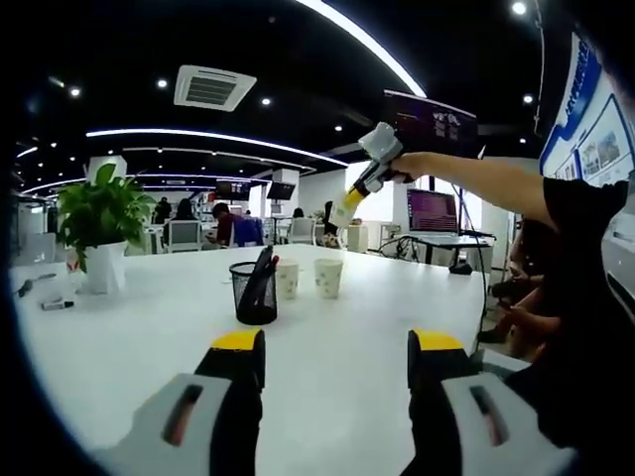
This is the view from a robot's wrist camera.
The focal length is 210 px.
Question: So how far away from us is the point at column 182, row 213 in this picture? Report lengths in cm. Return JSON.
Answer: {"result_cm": 226.6}

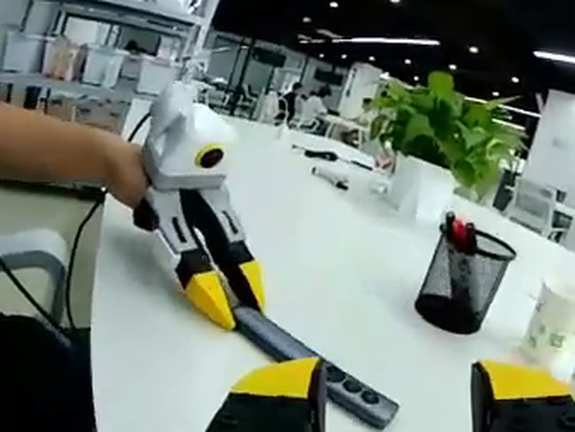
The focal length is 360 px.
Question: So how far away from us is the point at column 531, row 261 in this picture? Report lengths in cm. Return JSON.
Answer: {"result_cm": 65.9}

